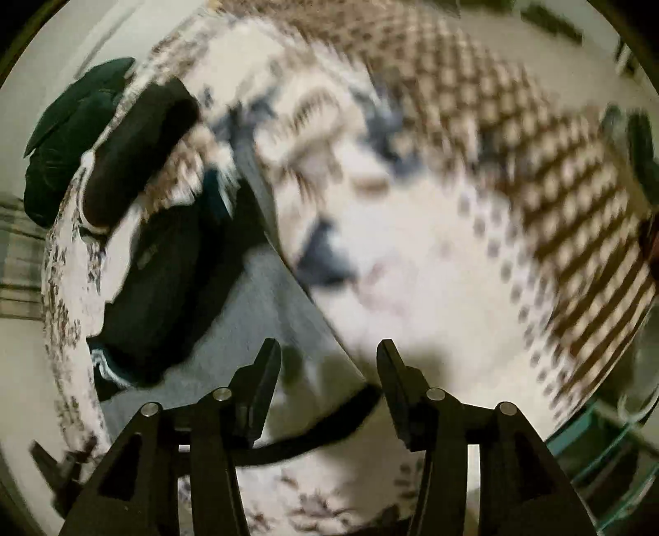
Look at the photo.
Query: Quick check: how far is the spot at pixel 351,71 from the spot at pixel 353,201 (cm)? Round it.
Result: 16 centimeters.
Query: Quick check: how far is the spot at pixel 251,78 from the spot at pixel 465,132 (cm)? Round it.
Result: 27 centimeters.
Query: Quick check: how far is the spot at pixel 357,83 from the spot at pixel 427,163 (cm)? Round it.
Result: 12 centimeters.
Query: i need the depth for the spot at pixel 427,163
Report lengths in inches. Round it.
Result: 7 inches.
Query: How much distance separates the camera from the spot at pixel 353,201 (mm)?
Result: 187 millimeters.
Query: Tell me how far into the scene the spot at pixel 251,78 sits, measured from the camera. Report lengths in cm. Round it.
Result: 25 centimeters.
